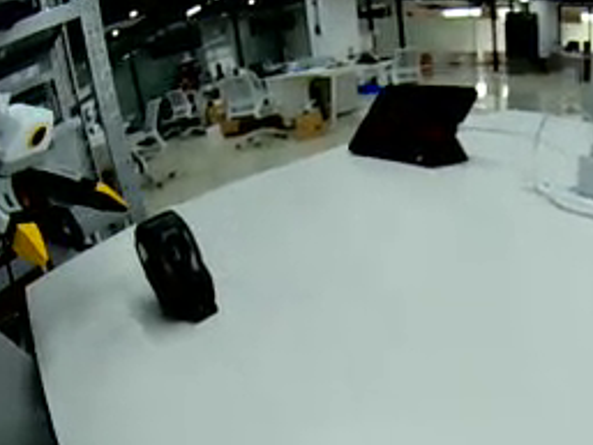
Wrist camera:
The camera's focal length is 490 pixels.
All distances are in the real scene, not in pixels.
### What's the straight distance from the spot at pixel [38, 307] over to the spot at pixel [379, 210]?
44.8 cm.

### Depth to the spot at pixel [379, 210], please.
52.1 cm.

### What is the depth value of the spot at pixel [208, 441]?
26.0 cm.

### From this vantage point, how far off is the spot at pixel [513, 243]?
40.2 cm.

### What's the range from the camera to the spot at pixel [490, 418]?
22.6 cm.

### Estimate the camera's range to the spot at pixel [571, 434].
20.1 cm.

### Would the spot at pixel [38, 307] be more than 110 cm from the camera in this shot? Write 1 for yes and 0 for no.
0

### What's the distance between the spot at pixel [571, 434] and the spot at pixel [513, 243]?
22.5 cm.

